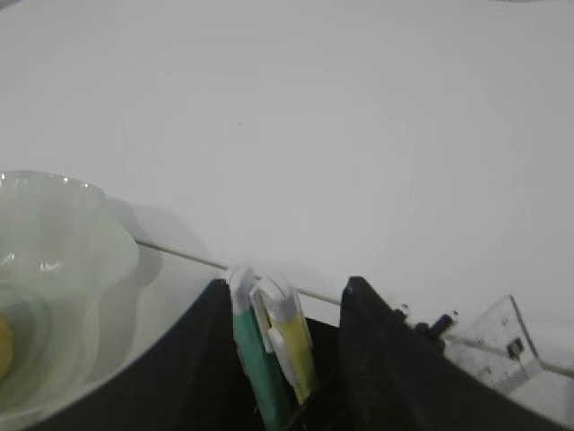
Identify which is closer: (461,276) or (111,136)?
(461,276)

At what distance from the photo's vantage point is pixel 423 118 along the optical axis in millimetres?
426

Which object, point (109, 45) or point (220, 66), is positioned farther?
point (109, 45)

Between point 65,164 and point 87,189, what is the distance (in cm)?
12.3

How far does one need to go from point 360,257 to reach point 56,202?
0.214 meters

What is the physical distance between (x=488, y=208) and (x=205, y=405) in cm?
30.1

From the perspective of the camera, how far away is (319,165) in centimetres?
38.2

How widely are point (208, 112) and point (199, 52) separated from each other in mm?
143

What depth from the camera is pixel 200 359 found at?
3.12 inches

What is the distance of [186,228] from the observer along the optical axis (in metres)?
0.336

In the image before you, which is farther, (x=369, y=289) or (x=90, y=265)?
(x=90, y=265)

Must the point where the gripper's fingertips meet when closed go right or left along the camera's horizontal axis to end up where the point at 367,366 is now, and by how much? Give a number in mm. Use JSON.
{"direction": "right", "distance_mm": 17}

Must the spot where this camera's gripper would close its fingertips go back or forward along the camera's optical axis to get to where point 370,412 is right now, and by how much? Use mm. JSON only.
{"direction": "back", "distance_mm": 32}

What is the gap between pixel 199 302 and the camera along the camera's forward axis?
3.99 inches

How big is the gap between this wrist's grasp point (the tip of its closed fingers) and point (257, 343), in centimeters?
5.0

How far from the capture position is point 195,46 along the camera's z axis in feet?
1.871

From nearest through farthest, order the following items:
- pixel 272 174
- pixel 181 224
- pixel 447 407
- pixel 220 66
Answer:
pixel 447 407
pixel 181 224
pixel 272 174
pixel 220 66

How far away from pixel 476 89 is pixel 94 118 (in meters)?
0.396

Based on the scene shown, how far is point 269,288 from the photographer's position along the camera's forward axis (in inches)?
5.85

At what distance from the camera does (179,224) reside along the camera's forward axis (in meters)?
0.339

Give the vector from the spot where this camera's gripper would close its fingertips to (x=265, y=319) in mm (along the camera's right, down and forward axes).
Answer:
(-7, 18, 36)

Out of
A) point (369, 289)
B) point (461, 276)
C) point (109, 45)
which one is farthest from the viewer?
point (109, 45)

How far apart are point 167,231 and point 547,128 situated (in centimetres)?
34.5

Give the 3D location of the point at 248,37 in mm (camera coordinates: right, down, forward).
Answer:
(-53, -212, 582)

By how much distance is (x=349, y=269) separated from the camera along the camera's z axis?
30.0 centimetres

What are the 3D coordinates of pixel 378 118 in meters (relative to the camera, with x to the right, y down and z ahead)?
(0.087, -0.077, 0.430)

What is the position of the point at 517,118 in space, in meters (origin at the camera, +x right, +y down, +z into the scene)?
(0.214, -0.075, 0.417)
